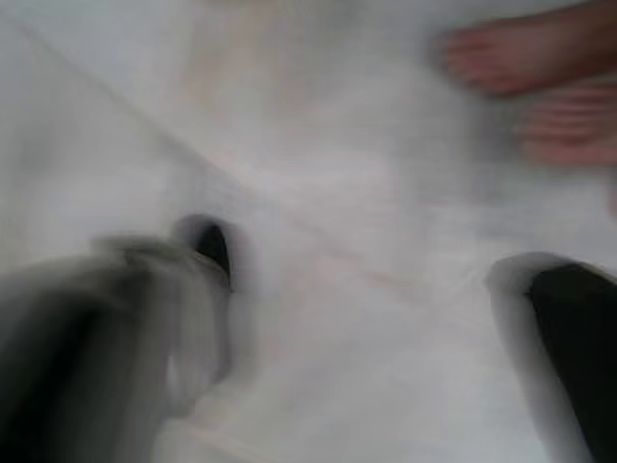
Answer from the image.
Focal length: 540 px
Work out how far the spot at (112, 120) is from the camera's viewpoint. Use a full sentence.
The spot at (112, 120) is at a depth of 58.9 centimetres.
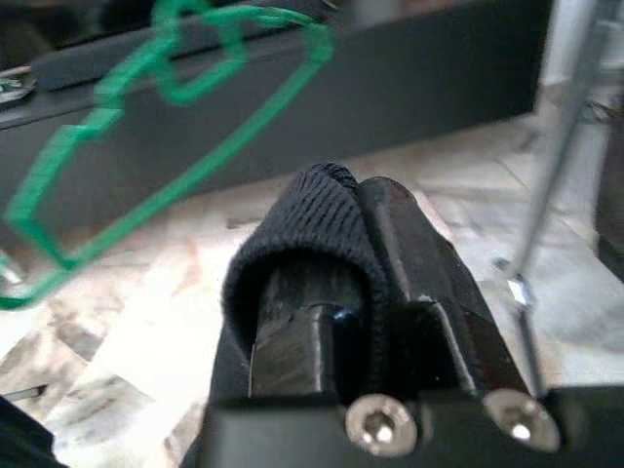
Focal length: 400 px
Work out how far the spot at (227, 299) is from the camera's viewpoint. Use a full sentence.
The spot at (227, 299) is at a depth of 6.9 centimetres.
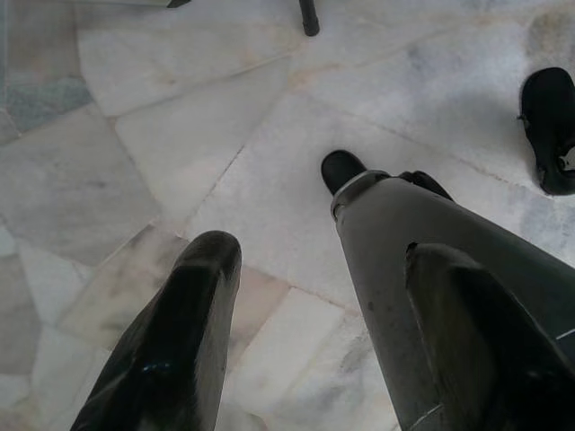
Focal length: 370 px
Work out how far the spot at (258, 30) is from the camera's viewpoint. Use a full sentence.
The spot at (258, 30) is at a depth of 58.4 centimetres.
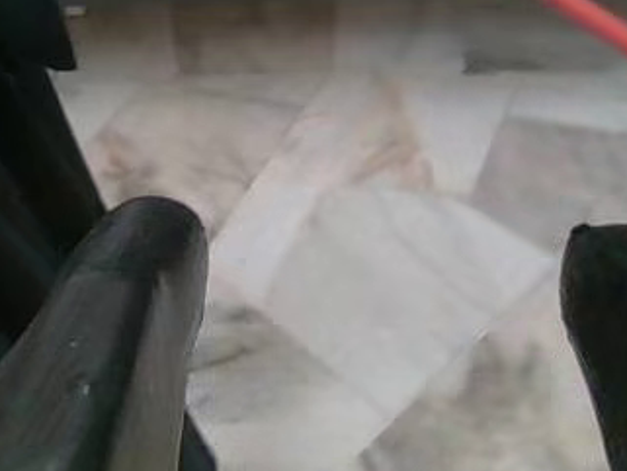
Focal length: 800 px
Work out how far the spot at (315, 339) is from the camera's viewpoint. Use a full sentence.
The spot at (315, 339) is at a depth of 98.0 centimetres.
